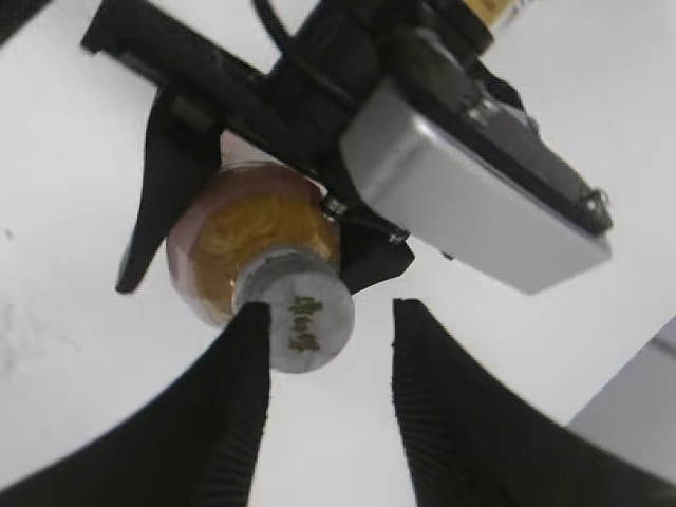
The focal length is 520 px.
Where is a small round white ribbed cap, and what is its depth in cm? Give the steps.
Pixel: (311, 303)
Opposite edges: (263, 254), (330, 360)
Span in pixels = √((330 − 263)² + (360 − 254)²) = 125 px
True span ≈ 3.6 cm
Depth = focal length × true span / span in pixels = 520 × 3.6 / 125 = 15.0 cm
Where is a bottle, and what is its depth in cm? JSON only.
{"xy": [255, 240], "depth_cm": 16.9}
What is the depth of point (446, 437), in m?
0.076
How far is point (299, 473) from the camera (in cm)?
43.3
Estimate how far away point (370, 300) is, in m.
0.403
